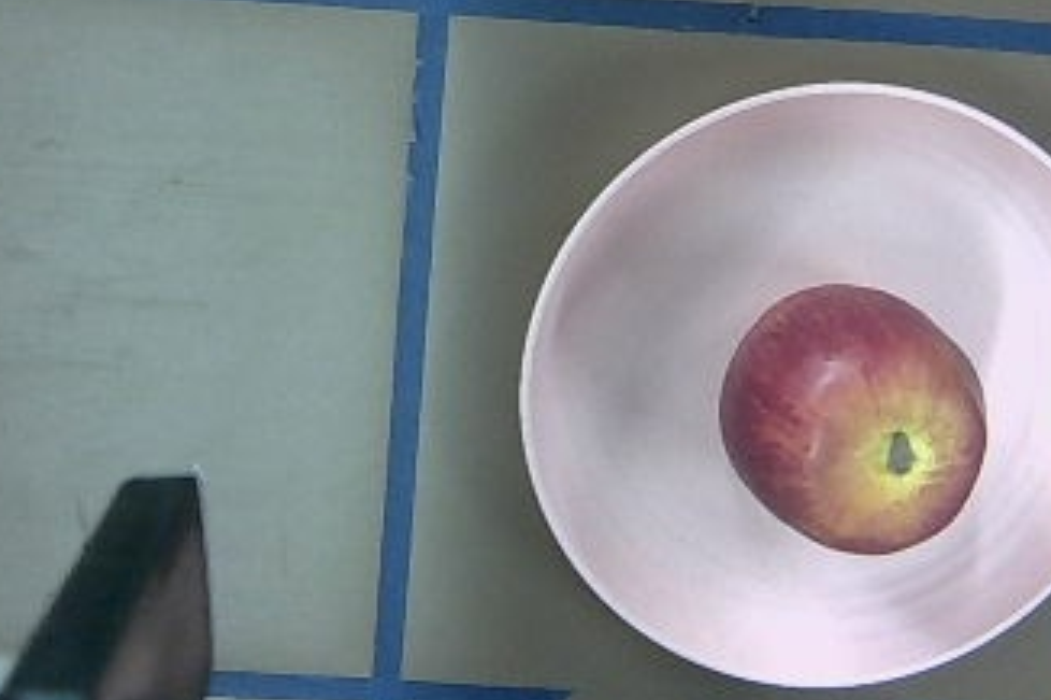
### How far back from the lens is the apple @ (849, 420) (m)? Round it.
The depth is 0.42m.

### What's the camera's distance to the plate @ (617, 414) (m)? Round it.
Estimated at 0.49m.

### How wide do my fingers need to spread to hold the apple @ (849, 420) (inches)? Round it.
Something like 3in.

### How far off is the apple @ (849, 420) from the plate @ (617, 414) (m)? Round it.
About 0.09m.

